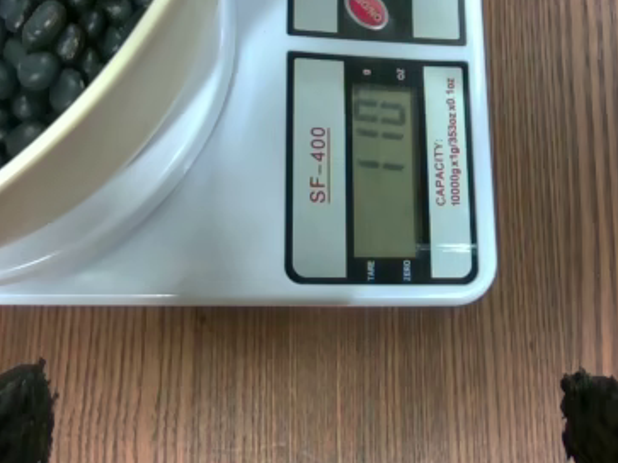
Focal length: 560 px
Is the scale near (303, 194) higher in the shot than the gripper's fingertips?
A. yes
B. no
A

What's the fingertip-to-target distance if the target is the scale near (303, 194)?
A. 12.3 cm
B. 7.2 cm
B

